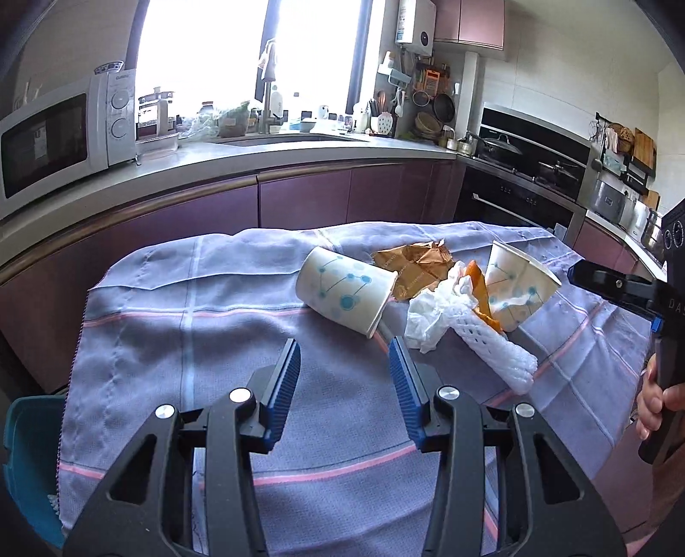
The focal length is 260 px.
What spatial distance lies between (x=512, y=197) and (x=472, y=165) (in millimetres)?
320

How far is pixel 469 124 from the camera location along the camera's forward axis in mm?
1641

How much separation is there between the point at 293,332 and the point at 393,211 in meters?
0.998

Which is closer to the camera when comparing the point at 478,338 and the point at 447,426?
the point at 447,426

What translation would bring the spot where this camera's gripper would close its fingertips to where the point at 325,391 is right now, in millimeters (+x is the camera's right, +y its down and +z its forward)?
(-14, 47, 44)

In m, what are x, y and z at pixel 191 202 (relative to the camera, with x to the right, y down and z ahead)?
(-0.309, -0.150, 0.450)

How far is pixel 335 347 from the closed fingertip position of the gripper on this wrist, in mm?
83

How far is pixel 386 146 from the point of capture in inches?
36.37

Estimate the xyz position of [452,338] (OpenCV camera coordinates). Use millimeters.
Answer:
(103, 59, 234)

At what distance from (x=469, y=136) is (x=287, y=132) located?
1359 mm

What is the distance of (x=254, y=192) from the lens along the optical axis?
1.858ft

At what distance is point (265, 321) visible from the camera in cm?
21.6

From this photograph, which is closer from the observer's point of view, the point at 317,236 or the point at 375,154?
the point at 317,236

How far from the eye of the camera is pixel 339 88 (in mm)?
1398

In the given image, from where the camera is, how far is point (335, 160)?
2.389 feet

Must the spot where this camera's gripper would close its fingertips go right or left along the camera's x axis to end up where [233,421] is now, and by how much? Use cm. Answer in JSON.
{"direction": "left", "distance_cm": 3.2}

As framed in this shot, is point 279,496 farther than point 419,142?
No

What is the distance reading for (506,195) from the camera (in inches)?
51.93

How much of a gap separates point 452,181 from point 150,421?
69.06 inches

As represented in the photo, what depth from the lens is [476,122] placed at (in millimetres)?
1615

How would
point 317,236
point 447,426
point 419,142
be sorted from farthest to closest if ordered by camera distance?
point 419,142 → point 317,236 → point 447,426

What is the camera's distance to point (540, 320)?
10.59 inches

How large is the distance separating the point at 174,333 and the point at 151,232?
1.152ft

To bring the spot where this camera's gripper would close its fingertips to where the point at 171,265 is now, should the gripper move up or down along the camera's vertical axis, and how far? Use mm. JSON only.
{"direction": "up", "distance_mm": 47}

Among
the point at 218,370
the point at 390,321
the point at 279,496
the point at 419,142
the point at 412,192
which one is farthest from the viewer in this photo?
the point at 419,142

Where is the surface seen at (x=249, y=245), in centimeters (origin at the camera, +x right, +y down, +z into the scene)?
(-11.4, -3.7, 30.0)

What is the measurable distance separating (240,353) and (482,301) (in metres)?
0.228
